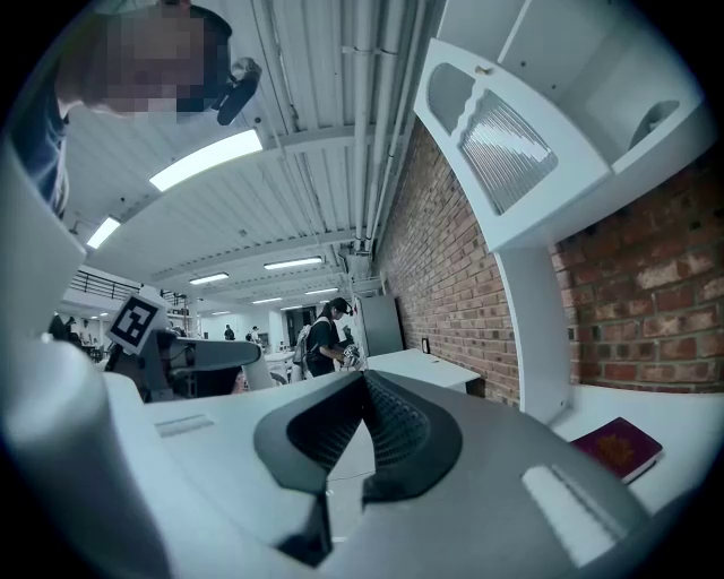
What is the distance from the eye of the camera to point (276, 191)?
183.3 centimetres

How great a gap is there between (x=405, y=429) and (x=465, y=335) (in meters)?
1.06

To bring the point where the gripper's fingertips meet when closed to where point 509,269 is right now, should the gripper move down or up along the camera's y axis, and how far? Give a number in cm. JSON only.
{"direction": "up", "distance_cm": 9.5}

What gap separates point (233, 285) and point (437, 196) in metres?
4.61

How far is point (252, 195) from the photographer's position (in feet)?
5.81

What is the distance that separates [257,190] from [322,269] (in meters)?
2.24

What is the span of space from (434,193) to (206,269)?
14.259ft

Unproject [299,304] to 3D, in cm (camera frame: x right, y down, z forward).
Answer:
(-152.5, 38.7, 378.2)

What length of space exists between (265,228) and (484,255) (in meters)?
2.95

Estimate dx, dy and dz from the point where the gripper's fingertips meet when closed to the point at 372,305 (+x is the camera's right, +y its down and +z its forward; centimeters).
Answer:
(10.5, 18.9, 218.8)

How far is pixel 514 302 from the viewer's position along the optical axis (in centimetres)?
31.0

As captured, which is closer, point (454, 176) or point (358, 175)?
point (454, 176)

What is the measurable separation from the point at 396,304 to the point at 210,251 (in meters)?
3.59

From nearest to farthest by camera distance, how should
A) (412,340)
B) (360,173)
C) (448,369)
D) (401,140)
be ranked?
(448,369) → (401,140) → (360,173) → (412,340)

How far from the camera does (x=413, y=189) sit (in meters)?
1.30

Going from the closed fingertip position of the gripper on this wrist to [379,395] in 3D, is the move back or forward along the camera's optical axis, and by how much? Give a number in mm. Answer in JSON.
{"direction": "back", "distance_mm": 20}

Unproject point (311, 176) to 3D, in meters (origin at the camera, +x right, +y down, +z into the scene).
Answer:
(-0.630, -1.300, 1.752)

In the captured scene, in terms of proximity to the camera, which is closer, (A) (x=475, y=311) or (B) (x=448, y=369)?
(A) (x=475, y=311)

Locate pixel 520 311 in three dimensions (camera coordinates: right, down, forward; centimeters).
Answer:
(34.9, 5.3, 30.5)

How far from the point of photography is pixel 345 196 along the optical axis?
2.17 meters

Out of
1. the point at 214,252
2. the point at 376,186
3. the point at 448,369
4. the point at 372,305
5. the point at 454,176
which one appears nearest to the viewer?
the point at 454,176

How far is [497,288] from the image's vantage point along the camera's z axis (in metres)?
0.65

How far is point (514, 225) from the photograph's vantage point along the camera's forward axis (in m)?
0.26

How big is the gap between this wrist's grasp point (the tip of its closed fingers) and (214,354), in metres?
0.16

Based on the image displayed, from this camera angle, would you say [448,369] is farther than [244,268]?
No

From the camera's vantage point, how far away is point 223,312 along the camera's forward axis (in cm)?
356.4

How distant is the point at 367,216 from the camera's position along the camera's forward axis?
232.3cm
